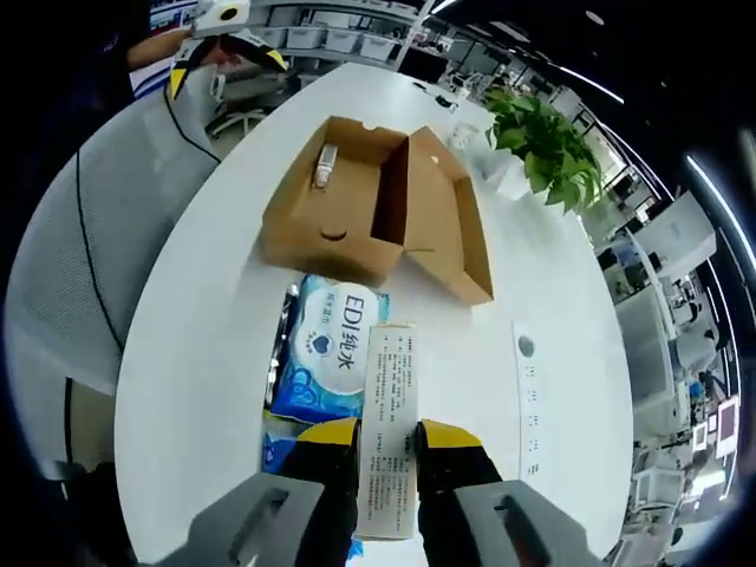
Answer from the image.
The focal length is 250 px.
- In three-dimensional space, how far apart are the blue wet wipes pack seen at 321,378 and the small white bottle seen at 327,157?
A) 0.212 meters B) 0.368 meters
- B
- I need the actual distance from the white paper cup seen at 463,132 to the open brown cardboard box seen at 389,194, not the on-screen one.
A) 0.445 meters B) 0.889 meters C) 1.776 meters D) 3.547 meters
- A
